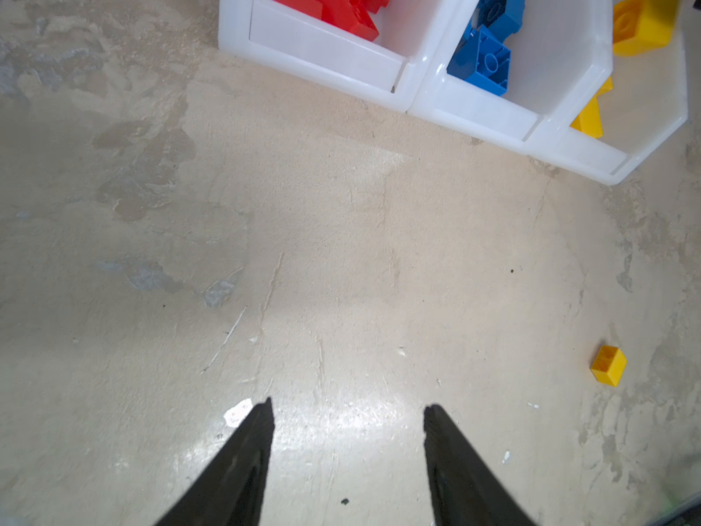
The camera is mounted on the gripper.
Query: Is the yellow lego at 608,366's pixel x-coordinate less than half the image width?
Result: no
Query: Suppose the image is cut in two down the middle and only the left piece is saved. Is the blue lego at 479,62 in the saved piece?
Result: no
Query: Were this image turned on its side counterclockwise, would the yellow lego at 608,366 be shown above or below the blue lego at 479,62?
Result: above
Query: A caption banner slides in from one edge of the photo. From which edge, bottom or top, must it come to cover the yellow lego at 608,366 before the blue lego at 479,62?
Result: bottom
